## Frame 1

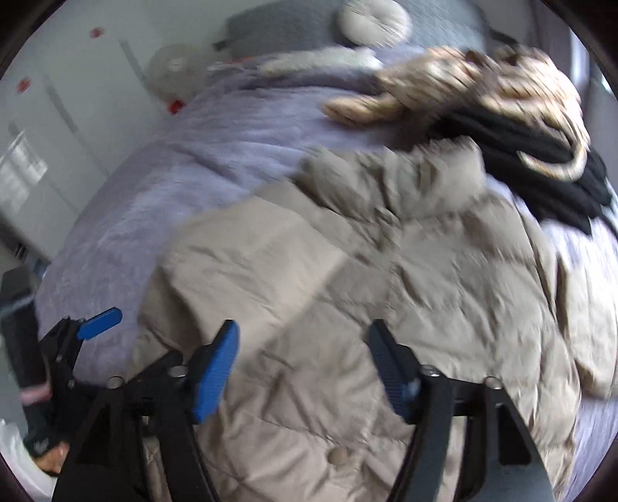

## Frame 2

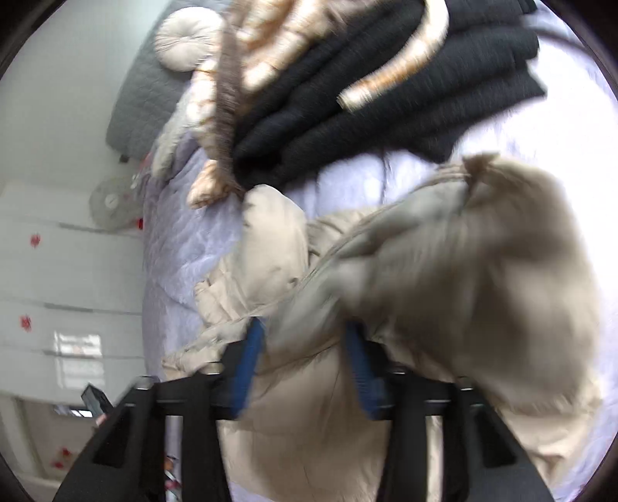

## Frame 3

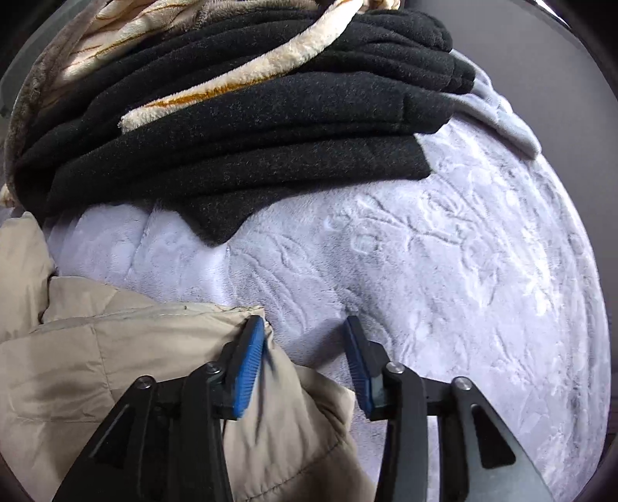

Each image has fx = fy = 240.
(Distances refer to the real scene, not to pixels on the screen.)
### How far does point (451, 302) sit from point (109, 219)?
Around 24.9 cm

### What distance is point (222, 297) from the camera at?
Around 12.5 cm

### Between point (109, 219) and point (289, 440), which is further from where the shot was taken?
Point (109, 219)

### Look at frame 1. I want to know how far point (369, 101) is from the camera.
Around 33.5 cm

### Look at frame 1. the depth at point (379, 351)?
Around 9.2 cm

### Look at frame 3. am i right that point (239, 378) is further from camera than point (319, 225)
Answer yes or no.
No

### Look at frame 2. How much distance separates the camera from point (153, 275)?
Around 73.2 cm

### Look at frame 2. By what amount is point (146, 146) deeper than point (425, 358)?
Around 104.7 cm

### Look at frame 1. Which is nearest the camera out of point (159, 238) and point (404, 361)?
Point (404, 361)

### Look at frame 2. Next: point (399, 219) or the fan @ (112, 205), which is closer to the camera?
Point (399, 219)

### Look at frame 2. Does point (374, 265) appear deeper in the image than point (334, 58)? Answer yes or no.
No

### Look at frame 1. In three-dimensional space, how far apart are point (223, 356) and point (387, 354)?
Around 6.5 cm

